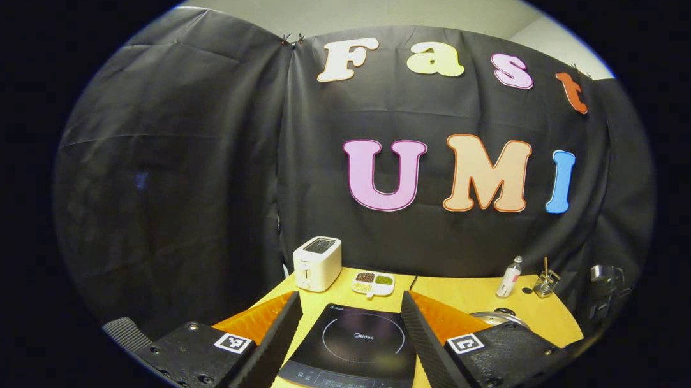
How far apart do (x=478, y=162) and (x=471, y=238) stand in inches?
12.94

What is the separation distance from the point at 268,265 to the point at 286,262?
92 mm

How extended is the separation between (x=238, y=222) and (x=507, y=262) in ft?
3.69

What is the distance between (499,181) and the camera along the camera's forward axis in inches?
23.00

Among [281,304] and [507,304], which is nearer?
[281,304]

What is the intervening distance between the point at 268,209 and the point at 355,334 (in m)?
0.69

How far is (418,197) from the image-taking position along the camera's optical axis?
2.312 feet

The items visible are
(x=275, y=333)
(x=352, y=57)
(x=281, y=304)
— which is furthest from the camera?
(x=352, y=57)

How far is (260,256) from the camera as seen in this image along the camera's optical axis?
84.6 centimetres

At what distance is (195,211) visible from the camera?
52.7 centimetres

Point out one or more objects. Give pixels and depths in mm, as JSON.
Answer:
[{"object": "cooktop", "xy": [355, 352], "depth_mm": 323}]

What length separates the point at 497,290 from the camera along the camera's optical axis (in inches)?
19.64

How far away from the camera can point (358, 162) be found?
0.76 metres

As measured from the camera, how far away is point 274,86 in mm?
789

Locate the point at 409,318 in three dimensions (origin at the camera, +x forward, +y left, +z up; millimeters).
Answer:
(112, -44, -97)

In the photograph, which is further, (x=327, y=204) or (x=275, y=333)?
(x=327, y=204)

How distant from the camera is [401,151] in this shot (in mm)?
703

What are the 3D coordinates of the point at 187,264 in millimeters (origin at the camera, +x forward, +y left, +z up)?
(478, 519, -248)
